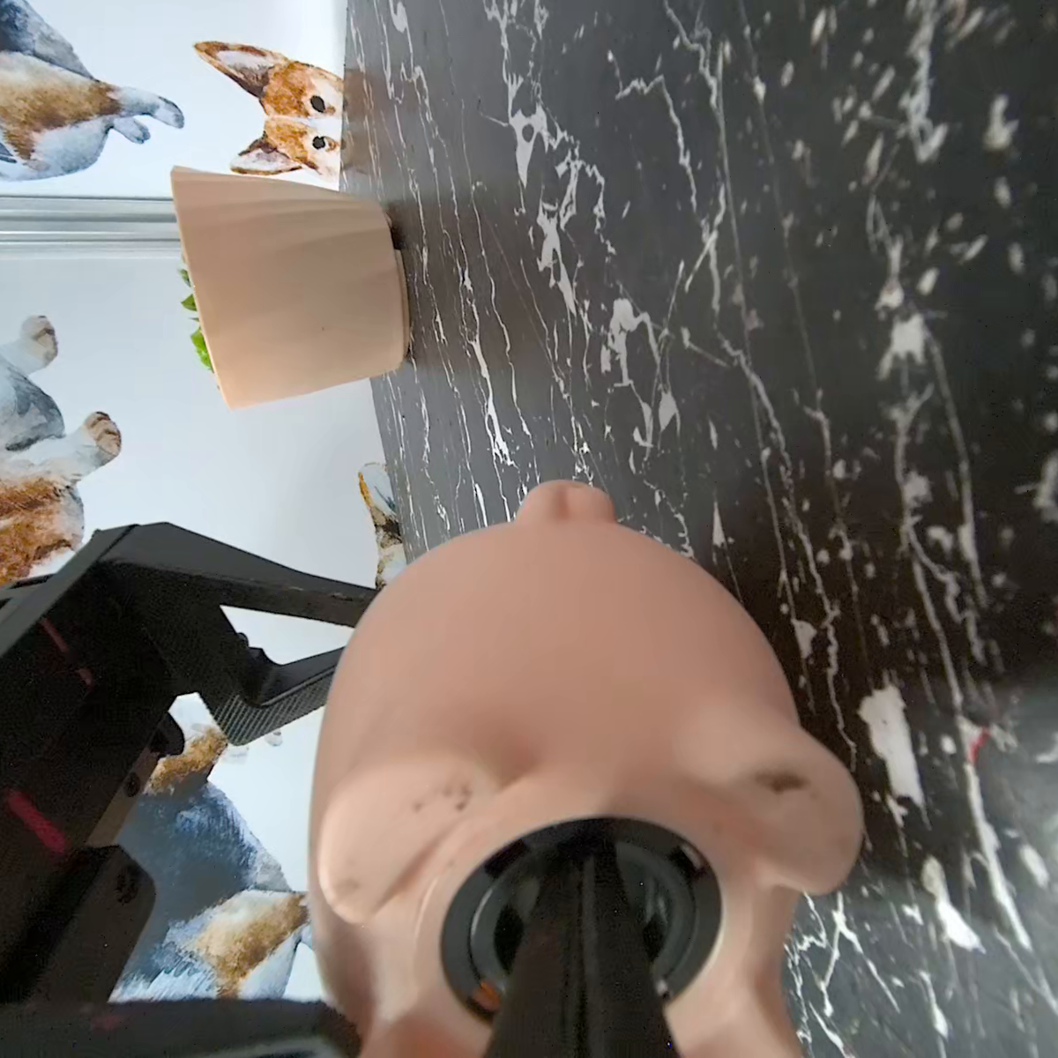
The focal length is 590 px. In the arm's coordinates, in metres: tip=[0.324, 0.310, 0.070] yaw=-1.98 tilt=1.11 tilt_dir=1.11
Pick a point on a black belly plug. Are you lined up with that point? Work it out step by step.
Black belly plug: at (464, 918)
Spot straight below the gripper: (593, 874)
Offset right in the picture ≈ 0.003 m
Offset up in the picture ≈ 0.007 m, after correcting for the viewing angle (in raw pixels, the point is below the landing spot)
Picture right, in the arm's axes = (cos(yaw), sin(yaw)) = (cos(-1.98), sin(-1.98)) = (-0.398, -0.917)
Picture up, in the arm's axes = (-sin(yaw), cos(yaw)) = (0.917, -0.398)
Move = offset right × picture right + offset up × picture up = 0.003 × (-0.398, -0.917) + 0.007 × (0.917, -0.398) = (0.005, -0.006) m
New position = tip + move = (0.324, 0.310) + (0.005, -0.006) = (0.329, 0.304) m
Distance to move = √(0.005² + (-0.006)²) = 0.008 m
Lined up (within 0.02 m)? 0.008 < 0.02, so yes
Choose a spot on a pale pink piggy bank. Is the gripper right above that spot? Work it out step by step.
Pale pink piggy bank: at (554, 659)
Spot straight below the gripper: (593, 874)
Offset right in the picture ≈ -0.004 m
Offset up in the picture ≈ 0.037 m
Picture right, in the arm's axes = (cos(yaw), sin(yaw)) = (cos(-1.98), sin(-1.98)) = (-0.398, -0.917)
Picture up, in the arm's axes = (-sin(yaw), cos(yaw)) = (0.917, -0.398)
Move = offset right × picture right + offset up × picture up = -0.004 × (-0.398, -0.917) + 0.037 × (0.917, -0.398) = (0.036, -0.011) m
New position = tip + move = (0.324, 0.310) + (0.036, -0.011) = (0.360, 0.299) m
Distance to move = √(0.036² + (-0.011)²) = 0.038 m
Lined up (within 0.02 m)? 0.038 ≥ 0.02, so no
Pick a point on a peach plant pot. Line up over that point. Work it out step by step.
Peach plant pot: at (291, 285)
Spot straight below the gripper: (593, 874)
Offset right in the picture ≈ -0.356 m
Offset up in the picture ≈ 0.070 m
Picture right, in the arm's axes = (cos(yaw), sin(yaw)) = (cos(-1.98), sin(-1.98)) = (-0.398, -0.917)
Picture up, in the arm's axes = (-sin(yaw), cos(yaw)) = (0.917, -0.398)
Move = offset right × picture right + offset up × picture up = -0.356 × (-0.398, -0.917) + 0.070 × (0.917, -0.398) = (0.206, 0.299) m
New position = tip + move = (0.324, 0.310) + (0.206, 0.299) = (0.530, 0.609) m
Distance to move = √(0.206² + 0.299²) = 0.363 m
Lined up before moving (within 0.02 m)? 0.363 ≥ 0.02, so no
